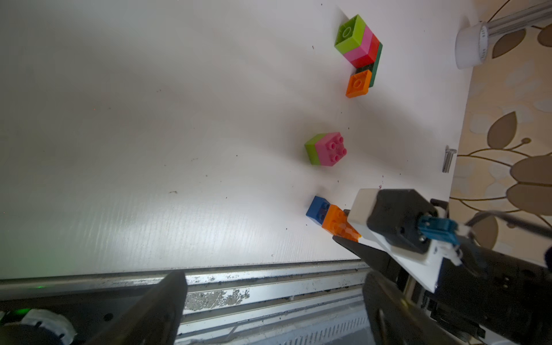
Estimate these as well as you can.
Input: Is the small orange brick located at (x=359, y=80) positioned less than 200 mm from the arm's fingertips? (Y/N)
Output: N
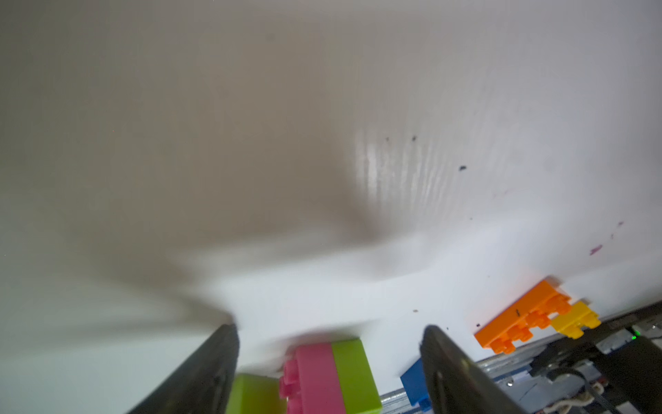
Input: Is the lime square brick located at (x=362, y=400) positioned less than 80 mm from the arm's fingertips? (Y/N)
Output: Y
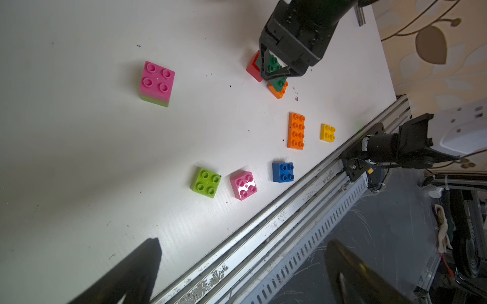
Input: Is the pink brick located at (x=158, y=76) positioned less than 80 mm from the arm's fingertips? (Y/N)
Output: N
